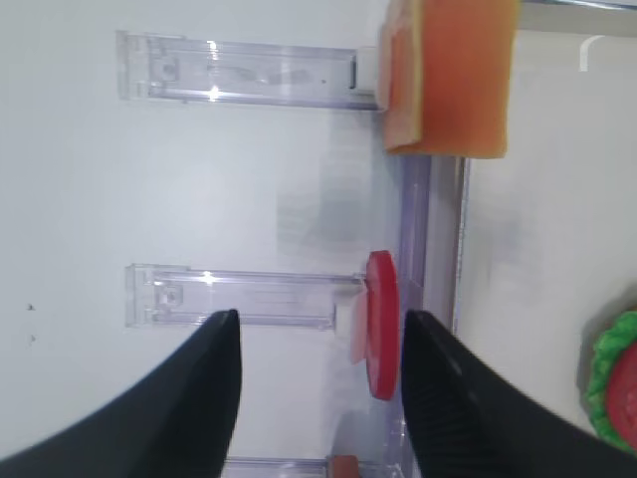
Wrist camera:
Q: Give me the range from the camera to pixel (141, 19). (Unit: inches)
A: approx. 11.3 inches
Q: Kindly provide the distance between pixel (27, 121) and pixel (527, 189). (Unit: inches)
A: approx. 12.0 inches
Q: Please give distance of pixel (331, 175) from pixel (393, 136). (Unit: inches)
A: approx. 2.0 inches
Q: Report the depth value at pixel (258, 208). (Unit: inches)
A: approx. 12.0 inches
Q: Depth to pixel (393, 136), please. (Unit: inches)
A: approx. 10.5 inches
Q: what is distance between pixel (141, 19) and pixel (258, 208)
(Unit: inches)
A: approx. 5.1 inches
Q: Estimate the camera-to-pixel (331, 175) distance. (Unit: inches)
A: approx. 11.9 inches
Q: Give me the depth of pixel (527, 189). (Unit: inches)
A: approx. 11.9 inches
